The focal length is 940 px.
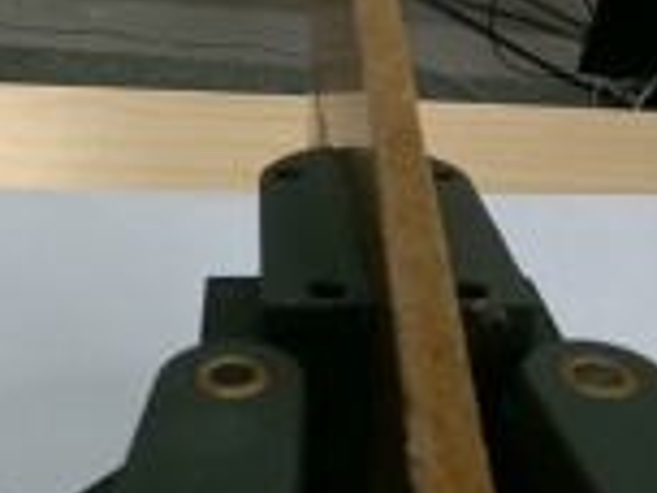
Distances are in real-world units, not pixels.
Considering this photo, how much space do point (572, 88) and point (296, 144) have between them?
1.684 meters

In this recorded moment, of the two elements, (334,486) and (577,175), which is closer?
(334,486)

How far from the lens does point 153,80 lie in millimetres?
1611

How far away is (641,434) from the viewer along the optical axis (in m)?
0.066

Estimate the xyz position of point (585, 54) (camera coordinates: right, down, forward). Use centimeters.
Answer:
(46.8, -35.2, 171.1)

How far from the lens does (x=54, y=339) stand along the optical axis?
278mm

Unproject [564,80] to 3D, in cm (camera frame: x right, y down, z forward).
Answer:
(50.3, -35.8, 201.2)

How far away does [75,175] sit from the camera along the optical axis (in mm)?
362

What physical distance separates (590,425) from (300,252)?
33 mm

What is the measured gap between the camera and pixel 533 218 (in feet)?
1.285

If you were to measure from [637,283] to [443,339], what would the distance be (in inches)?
12.90

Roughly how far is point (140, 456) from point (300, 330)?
0.070 ft

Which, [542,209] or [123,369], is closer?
[123,369]

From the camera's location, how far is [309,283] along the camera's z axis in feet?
0.278

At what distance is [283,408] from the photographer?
0.070 meters

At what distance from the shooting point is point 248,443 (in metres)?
0.066

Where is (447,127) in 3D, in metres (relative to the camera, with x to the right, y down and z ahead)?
(0.058, -0.059, 0.465)

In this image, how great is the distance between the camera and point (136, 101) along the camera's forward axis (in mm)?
411

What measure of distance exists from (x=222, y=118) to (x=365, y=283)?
0.343m

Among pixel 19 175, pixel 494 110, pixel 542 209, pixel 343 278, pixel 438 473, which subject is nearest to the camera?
pixel 438 473

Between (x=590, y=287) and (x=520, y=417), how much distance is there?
30.5cm

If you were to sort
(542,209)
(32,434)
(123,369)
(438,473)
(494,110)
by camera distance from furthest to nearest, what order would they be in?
1. (494,110)
2. (542,209)
3. (123,369)
4. (32,434)
5. (438,473)

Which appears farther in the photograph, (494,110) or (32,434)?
(494,110)
